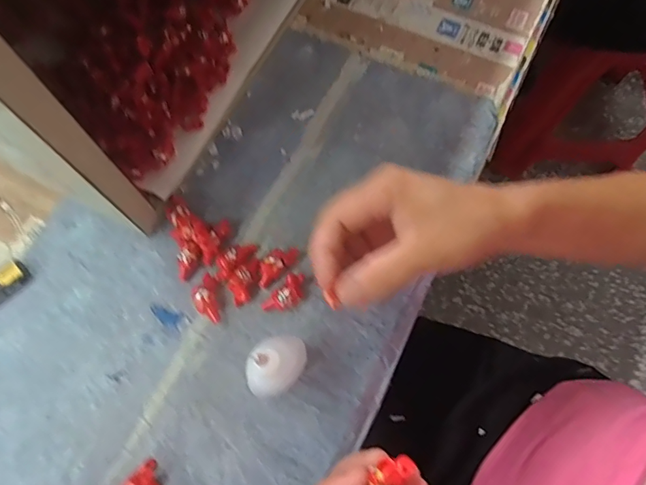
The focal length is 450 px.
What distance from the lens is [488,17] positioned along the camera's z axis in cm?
43.7

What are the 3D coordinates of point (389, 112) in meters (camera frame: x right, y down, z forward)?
(0.058, -0.115, 0.399)

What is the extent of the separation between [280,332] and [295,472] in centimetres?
9.5

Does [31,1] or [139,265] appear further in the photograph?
[31,1]

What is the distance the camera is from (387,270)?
0.253 meters

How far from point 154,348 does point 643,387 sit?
1.083m

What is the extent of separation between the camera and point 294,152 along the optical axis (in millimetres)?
388

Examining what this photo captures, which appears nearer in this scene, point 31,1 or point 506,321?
point 31,1

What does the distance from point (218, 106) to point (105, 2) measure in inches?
6.18

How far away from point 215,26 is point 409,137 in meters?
0.201

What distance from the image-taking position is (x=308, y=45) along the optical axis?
0.425m

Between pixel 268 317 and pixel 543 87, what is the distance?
40.65 inches

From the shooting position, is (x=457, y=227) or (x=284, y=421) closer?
(x=457, y=227)

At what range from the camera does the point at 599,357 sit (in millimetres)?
1009

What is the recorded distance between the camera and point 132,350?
333 mm

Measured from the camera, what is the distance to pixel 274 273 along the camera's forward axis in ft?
1.125

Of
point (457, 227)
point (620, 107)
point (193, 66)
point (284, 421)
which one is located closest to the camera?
point (457, 227)

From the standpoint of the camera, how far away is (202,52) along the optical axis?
395 millimetres

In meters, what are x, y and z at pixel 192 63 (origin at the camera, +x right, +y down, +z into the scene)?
(-0.114, -0.155, 0.390)

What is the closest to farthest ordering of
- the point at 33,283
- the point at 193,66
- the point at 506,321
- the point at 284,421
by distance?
the point at 284,421, the point at 33,283, the point at 193,66, the point at 506,321

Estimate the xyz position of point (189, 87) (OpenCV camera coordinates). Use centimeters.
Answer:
(-11.5, -13.3, 38.5)

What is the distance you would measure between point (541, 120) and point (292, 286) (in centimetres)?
100.2

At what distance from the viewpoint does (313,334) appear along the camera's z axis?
1.105 feet
